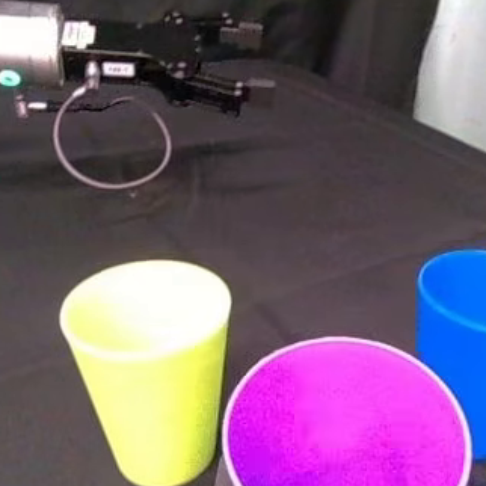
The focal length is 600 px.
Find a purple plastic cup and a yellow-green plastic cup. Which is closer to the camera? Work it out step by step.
Purple plastic cup: pixel (349, 446), depth ≈ 17.9 cm
Yellow-green plastic cup: pixel (145, 323), depth ≈ 25.6 cm
Depths: 17.9 < 25.6
Answer: purple plastic cup
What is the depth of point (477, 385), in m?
0.240
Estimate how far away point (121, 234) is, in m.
0.440
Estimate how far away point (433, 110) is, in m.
1.052
